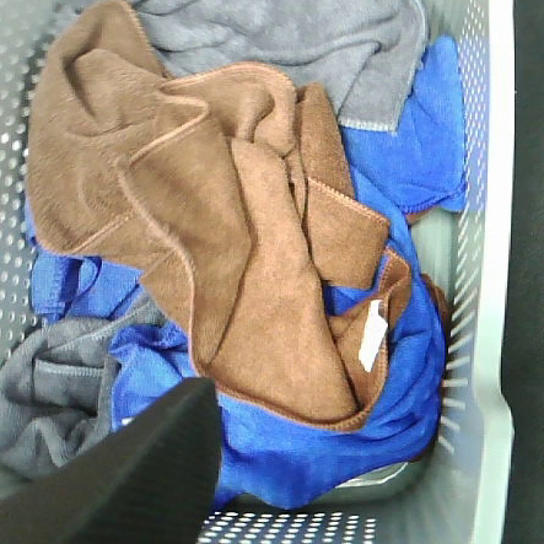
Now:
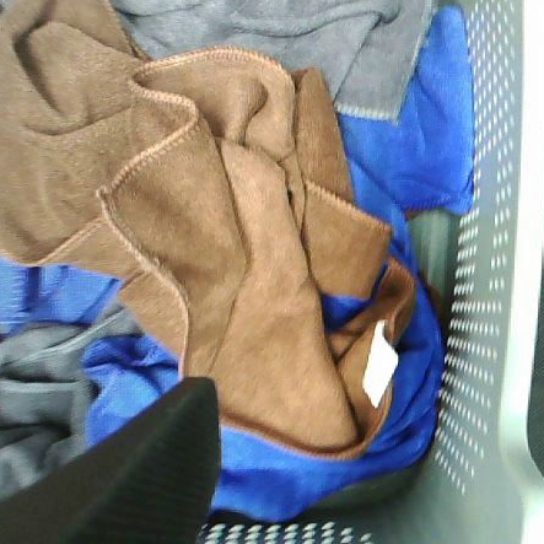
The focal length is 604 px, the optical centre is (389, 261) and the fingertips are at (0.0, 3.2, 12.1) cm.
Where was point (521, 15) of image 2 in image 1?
[488, 34]
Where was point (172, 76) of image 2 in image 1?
[194, 92]
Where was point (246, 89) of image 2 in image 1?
[255, 97]
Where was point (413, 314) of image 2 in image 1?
[410, 300]
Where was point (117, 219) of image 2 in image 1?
[132, 189]
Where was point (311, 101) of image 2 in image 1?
[312, 108]
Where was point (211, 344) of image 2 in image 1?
[219, 318]
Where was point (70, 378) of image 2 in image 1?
[100, 364]
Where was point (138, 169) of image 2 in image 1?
[154, 152]
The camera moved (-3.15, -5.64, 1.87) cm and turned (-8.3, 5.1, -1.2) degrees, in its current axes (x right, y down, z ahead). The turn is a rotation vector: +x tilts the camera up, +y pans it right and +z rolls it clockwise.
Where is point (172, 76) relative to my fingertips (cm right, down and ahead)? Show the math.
Match in image 1: (194, 92)
Lens distortion: small
Corrected for the turn = (194, 92) rotated by (8.3, -5.1, 1.2) degrees = (125, -20)
Shift in y = -20 - 76 = -96 px
Pixels from centre = -20 - 261 = -281 px
Depth = (focal length * move down - pixels from centre * move ahead) / shift = (604 * (-5.64) - (-281) * 1.87) / (-96) = (-3406.56 - (-525.47)) / (-96) = -2881.09 / (-96) = 30.0 cm
Right of the camera = (x - centre x) * depth / focal length = (172 - 389) * 30.0 / 604 = -10.8 cm
Down from the camera = (y - centre y) * depth / focal length = (76 - 261) * 30.0 / 604 = -9.2 cm
Offset = (right, down, depth) - fingertips = (-10.8, -9.2, 30.0) - (0.0, 3.2, 12.1) = (-10.8, -12.4, 17.9) cm
If I closed now, would that point be between the fingertips? no
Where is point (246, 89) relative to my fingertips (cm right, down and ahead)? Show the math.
Match in image 1: (255, 97)
Lens distortion: small
Corrected for the turn = (255, 97) rotated by (8.3, -5.1, 1.2) degrees = (193, -11)
Shift in y = -11 - 89 = -100 px
Pixels from centre = -11 - 261 = -272 px
Depth = (focal length * move down - pixels from centre * move ahead) / shift = (604 * (-5.64) - (-272) * 1.87) / (-100) = (-3406.56 - (-508.64)) / (-100) = -2897.92 / (-100) = 29.0 cm
Right of the camera = (x - centre x) * depth / focal length = (246 - 389) * 29.0 / 604 = -6.9 cm
Down from the camera = (y - centre y) * depth / focal length = (89 - 261) * 29.0 / 604 = -8.3 cm
Offset = (right, down, depth) - fingertips = (-6.9, -8.3, 29.0) - (0.0, 3.2, 12.1) = (-6.9, -11.5, 16.9) cm
If I closed now, would that point be between the fingertips? no
